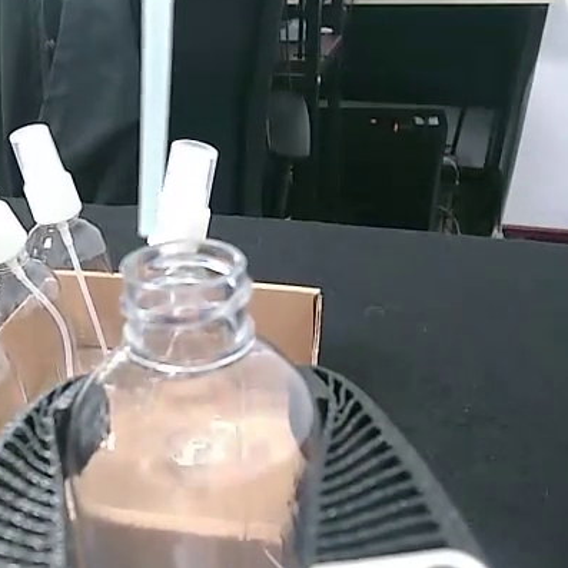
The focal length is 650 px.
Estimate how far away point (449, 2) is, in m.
1.561
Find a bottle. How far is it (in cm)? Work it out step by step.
Pixel: (193, 495)
Opposite edges: (70, 430), (318, 430)
Apparent size = 318 − 70 = 248 px
Real size ≈ 4.1 cm
Depth = focal length × real size / apparent size = 650 × 4.1 / 248 = 10.7 cm
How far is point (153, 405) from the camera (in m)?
0.104
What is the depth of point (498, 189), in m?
1.784
